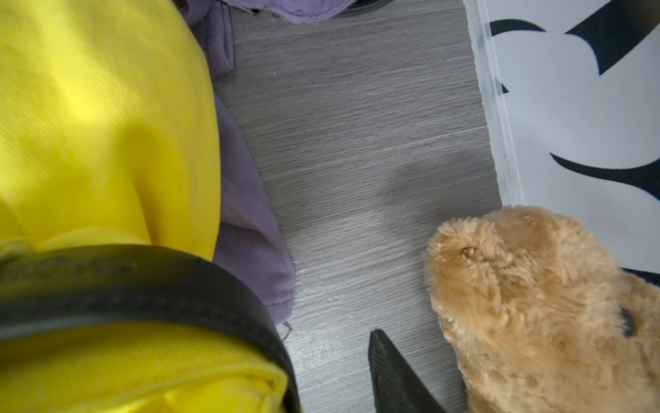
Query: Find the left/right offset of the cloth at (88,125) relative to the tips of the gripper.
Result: Left: 8.2 centimetres
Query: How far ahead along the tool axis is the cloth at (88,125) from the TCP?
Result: 2.1 centimetres
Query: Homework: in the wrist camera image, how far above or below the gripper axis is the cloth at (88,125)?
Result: Up: 7.6 centimetres
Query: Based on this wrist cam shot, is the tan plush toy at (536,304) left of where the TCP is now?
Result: No
